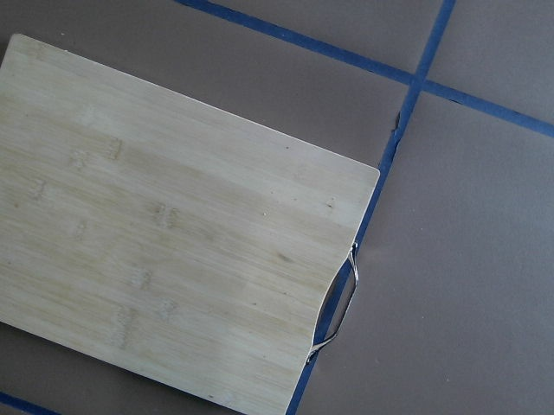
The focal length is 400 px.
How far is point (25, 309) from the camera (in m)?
0.35
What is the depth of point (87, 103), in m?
0.34
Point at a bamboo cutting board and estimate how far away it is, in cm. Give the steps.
Position in the image: (174, 242)
Edge pixels: (99, 358), (197, 101)
Size in the image = sqrt((197 - 99)**2 + (358 - 101)**2) = 275 px
Physical size ~ 24.1 cm
Distance = focal length * physical size / size in the image = 400 * 24.1 / 275 = 35.1 cm
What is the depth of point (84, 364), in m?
0.36
